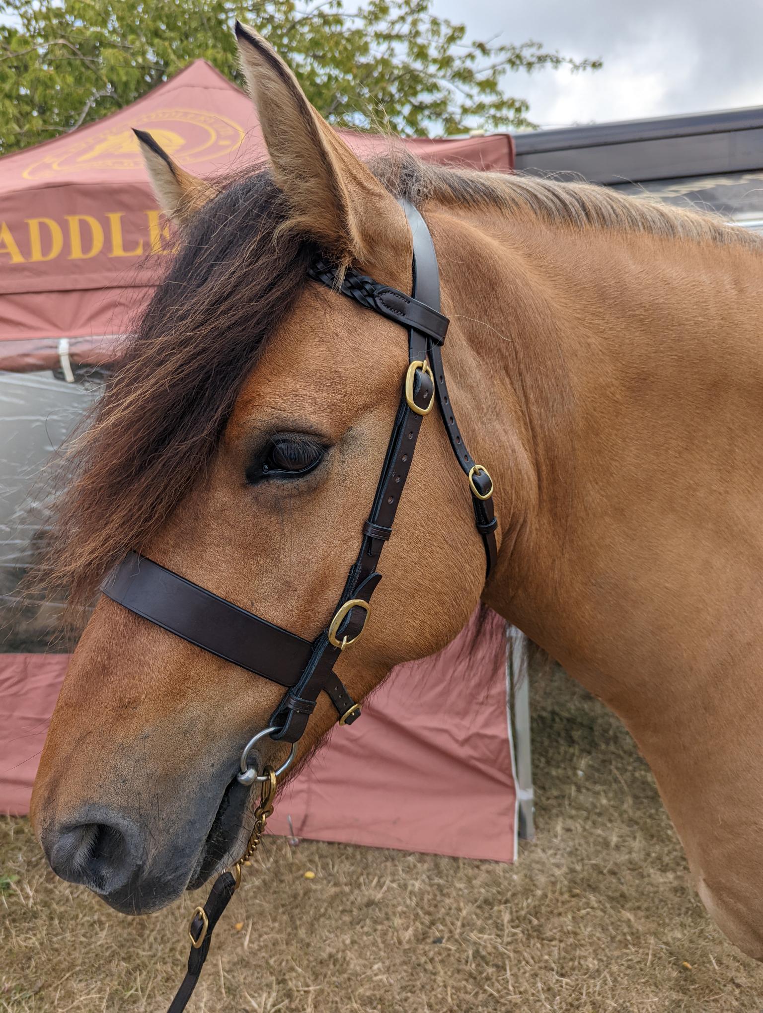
[INFO] the metal ring located at [252, 771] tip-to-tip length: 4.9 centimeters.
[INFO] width of the leather bridle located at [361, 577]: 25.9 centimeters.
[INFO] depth reading for the metal ring located at [252, 771]: 53.5 centimeters.
